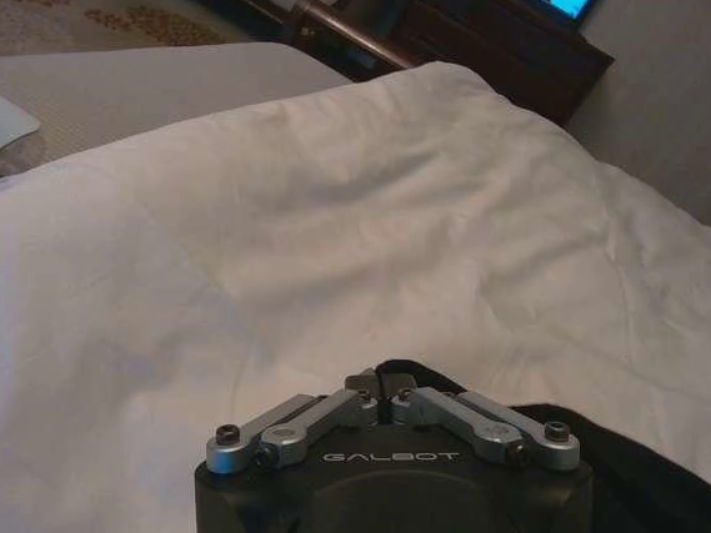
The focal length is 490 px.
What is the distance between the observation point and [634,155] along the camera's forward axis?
10.206ft

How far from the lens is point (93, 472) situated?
186 mm

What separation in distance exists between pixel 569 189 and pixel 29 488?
2.905 feet

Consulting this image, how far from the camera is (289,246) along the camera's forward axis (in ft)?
1.140

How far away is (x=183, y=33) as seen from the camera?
2.473m

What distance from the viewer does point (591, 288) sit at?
0.566 meters

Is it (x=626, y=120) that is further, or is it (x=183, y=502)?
(x=626, y=120)

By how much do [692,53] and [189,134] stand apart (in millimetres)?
3388

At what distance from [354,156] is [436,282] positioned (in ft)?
0.556

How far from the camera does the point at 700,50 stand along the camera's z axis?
9.195 ft

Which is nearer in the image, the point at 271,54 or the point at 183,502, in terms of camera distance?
the point at 183,502

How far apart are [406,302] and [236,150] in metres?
0.172

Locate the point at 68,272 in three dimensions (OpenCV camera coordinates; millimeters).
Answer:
(-128, 3, 218)

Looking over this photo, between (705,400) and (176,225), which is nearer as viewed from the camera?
(176,225)

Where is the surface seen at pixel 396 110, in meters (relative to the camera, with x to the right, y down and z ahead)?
(0.060, -0.227, 0.720)

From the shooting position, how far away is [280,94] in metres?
1.122

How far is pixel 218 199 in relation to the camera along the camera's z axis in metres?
0.318

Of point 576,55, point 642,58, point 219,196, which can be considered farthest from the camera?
point 642,58

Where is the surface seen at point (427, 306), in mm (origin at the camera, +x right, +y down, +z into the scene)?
(57, 31, 386)

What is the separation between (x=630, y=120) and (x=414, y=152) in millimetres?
3003

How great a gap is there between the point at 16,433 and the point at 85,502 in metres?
0.035

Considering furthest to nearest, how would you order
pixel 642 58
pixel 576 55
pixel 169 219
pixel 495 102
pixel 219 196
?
pixel 642 58
pixel 576 55
pixel 495 102
pixel 219 196
pixel 169 219

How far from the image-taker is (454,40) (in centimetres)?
275.1
